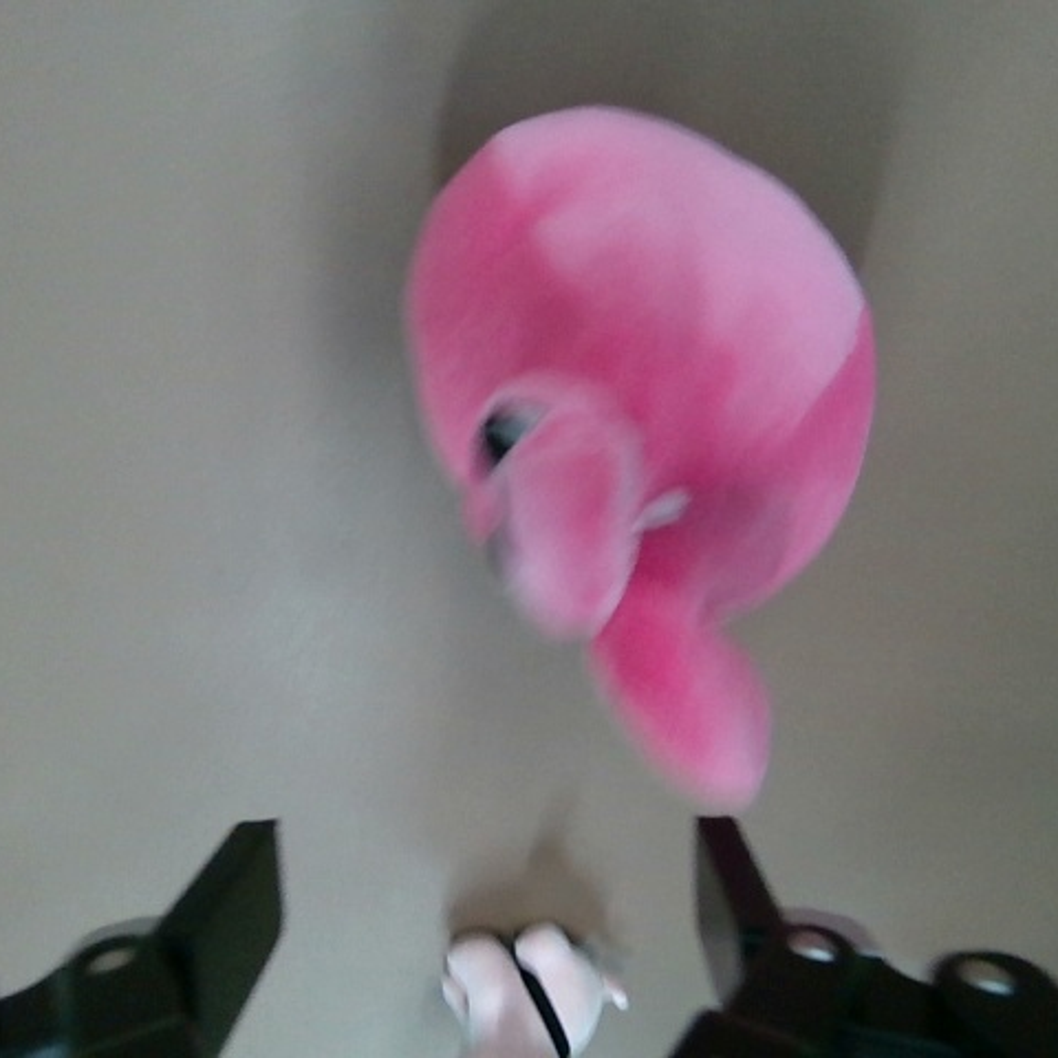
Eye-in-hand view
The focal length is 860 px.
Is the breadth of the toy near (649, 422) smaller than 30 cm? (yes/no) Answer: Yes
